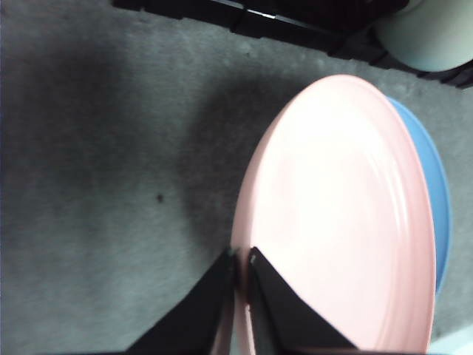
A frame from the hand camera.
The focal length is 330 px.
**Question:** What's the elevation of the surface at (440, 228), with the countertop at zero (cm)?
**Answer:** 2.2 cm

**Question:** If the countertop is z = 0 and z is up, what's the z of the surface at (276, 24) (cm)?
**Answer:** 1.6 cm

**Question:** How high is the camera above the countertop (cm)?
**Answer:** 19.7 cm

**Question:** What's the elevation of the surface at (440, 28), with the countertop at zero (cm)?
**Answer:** 9.5 cm

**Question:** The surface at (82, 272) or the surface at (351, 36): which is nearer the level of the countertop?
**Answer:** The surface at (82, 272)

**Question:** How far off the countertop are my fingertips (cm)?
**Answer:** 9.1 cm

